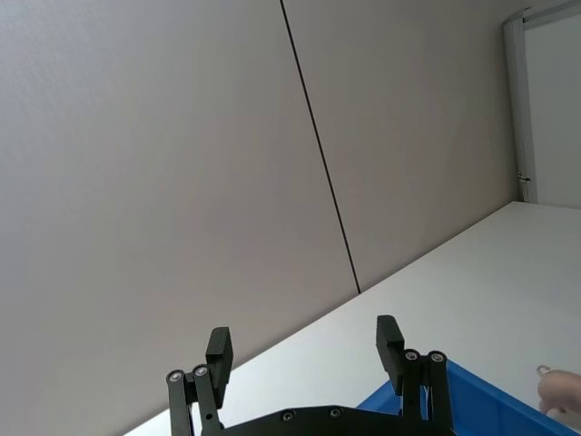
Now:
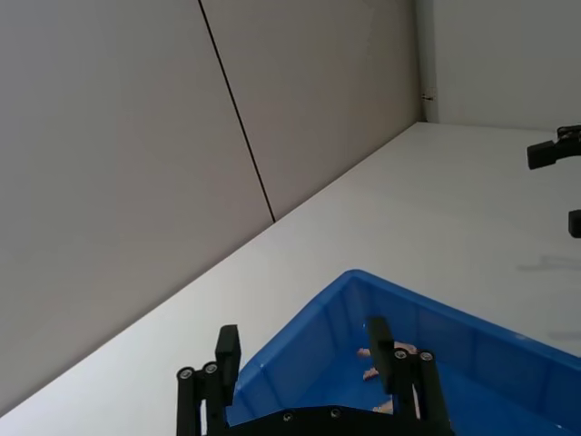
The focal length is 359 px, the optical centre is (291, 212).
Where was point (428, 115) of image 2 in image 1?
[525, 195]
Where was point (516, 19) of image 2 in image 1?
out of view
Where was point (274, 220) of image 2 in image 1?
[359, 291]
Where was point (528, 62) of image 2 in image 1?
out of view
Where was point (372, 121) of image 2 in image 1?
[463, 200]
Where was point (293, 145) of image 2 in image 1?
[381, 221]
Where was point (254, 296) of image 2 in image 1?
[335, 365]
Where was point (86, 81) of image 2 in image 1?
[214, 165]
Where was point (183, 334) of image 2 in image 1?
[267, 392]
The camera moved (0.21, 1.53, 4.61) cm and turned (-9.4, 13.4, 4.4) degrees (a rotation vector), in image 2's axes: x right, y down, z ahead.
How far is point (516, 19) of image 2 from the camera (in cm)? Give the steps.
Same point in image 1: out of view, so can't triangulate
Depth ≈ 56.0 cm
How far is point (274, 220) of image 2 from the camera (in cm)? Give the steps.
Same point in image 1: (359, 291)
Lens distortion: small
Corrected for the turn = (359, 291) rotated by (9.4, -13.4, -4.4) degrees = (277, 228)
Shift in y = 228 − 220 = 8 px, too small to triangulate
Depth ≈ 58.5 cm
